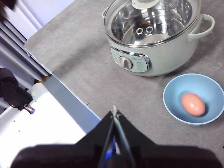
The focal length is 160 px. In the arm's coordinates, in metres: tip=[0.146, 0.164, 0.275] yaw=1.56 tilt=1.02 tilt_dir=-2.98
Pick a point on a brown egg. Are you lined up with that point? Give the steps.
Brown egg: pixel (193, 104)
Where the gripper would land if lowered straight down: (146, 166)
Offset right in the image ~ 0.121 m
Offset up in the image ~ 0.114 m
Image right, in the arm's axes = (cos(yaw), sin(yaw)) = (cos(1.56), sin(1.56)) = (0.011, 1.000)
Image up, in the arm's axes = (-sin(yaw), cos(yaw)) = (-1.000, 0.011)
Move = offset right * image right + offset up * image up = 0.121 * (0.011, 1.000) + 0.114 * (-1.000, 0.011) = (-0.113, 0.122) m
Goal = tip + move = (0.146, 0.164) + (-0.113, 0.122) = (0.033, 0.286) m
Distance to move = sqrt((-0.113)**2 + 0.122**2) = 0.166 m
Lined up (within 0.02 m)? 0.166 >= 0.02, so no
